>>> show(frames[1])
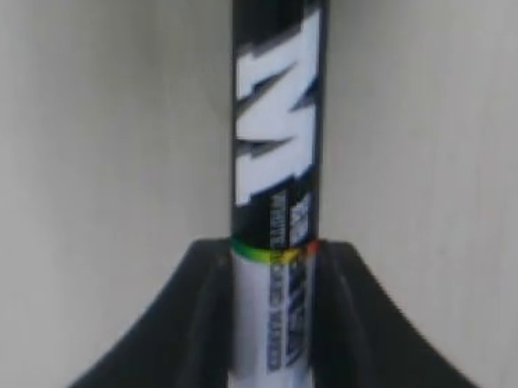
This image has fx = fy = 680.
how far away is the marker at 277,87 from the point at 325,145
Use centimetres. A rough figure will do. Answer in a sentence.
They're about 5 cm apart.
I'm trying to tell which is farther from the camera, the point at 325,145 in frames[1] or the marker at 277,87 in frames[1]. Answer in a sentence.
The point at 325,145 in frames[1], it's more distant.
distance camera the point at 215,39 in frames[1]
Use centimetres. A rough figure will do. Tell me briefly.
13 cm from the camera.
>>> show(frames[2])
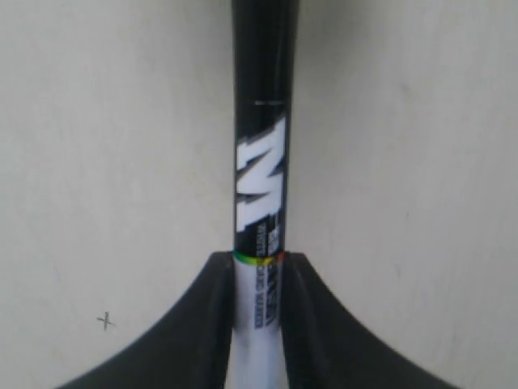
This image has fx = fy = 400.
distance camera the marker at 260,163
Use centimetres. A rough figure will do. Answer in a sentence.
I'd estimate 9 cm.
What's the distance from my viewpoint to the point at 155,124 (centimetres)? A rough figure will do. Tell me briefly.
Estimated at 14 cm.
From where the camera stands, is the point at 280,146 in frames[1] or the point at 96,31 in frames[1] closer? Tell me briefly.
Looks like the point at 280,146 in frames[1].
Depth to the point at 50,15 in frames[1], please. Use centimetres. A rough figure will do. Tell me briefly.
Estimated at 12 cm.
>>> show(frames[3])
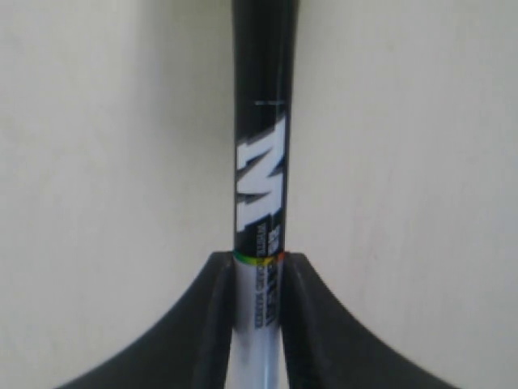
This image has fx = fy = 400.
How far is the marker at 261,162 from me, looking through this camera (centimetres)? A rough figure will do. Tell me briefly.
About 9 cm.
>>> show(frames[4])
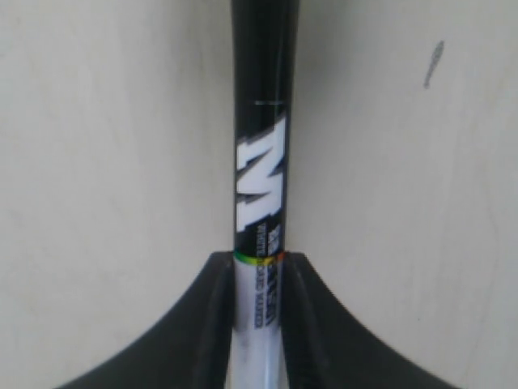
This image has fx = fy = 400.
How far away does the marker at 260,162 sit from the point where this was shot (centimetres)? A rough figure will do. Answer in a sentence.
I'd estimate 9 cm.
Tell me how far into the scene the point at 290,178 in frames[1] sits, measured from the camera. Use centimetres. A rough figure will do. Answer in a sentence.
I'd say 10 cm.
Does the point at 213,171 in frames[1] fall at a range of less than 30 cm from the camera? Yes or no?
Yes
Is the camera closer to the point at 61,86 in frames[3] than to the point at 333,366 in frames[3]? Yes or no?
No
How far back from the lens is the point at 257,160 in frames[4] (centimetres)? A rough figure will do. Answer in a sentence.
It's 9 cm away.
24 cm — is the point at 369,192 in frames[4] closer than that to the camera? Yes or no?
Yes
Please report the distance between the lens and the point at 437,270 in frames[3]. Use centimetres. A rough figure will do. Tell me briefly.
About 20 cm from the camera.
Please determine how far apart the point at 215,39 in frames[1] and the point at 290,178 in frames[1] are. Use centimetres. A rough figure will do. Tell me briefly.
Looks like 4 cm.
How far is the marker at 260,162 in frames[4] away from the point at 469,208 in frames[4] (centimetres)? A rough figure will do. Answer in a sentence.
They're about 8 cm apart.
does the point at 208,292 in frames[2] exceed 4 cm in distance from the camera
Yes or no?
Yes
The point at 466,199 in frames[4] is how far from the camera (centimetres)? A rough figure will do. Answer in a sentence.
I'd say 13 cm.
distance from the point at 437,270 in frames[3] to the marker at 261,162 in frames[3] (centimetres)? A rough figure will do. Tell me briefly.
14 cm or so.
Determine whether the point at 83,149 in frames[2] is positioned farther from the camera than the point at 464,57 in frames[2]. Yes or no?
Yes
